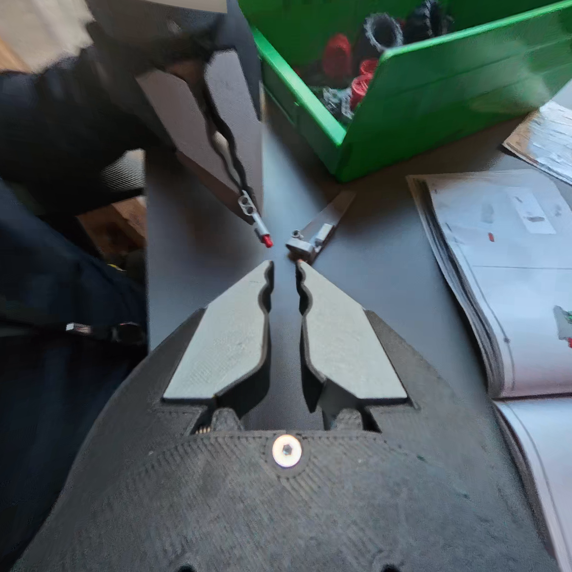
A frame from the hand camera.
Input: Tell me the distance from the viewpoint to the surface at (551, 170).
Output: 9.2 inches
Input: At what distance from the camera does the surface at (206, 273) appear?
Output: 7.6 inches
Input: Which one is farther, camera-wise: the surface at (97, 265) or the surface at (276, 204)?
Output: The surface at (97, 265)
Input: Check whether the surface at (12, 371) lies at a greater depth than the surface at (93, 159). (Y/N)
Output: N
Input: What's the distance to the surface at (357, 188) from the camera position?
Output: 8.9 inches
